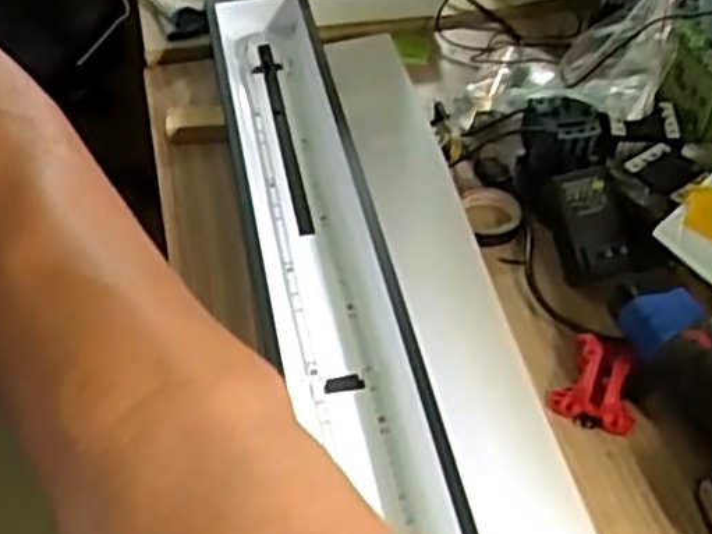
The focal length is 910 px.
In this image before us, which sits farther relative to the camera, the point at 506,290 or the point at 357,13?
the point at 357,13

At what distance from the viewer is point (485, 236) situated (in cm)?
75.8

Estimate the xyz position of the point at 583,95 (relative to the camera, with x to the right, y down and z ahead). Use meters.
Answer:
(0.192, -0.145, 0.773)

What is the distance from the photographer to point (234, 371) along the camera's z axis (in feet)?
0.63

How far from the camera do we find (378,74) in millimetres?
917

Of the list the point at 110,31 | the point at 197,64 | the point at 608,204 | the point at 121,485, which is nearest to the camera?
the point at 121,485

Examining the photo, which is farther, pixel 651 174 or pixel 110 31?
pixel 110 31

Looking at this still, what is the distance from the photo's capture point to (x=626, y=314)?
0.64 meters

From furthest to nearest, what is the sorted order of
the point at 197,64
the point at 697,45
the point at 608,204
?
the point at 197,64 > the point at 697,45 > the point at 608,204

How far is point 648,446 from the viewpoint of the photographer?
24.93 inches

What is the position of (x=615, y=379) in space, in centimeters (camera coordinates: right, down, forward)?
(18.2, 7.9, 64.8)

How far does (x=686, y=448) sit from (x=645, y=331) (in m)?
0.08

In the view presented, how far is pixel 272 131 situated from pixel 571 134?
271mm

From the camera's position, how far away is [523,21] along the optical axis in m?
1.00

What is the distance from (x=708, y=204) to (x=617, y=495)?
0.715 ft

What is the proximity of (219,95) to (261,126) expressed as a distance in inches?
2.84

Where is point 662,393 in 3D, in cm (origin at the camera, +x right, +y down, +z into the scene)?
(21.2, 8.8, 63.8)

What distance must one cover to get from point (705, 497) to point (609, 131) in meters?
0.31

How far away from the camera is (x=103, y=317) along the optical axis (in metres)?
0.19

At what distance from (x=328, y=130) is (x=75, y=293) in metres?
0.61

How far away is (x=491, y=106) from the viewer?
840 mm

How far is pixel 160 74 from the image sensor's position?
91.2 cm

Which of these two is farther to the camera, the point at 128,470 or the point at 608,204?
the point at 608,204
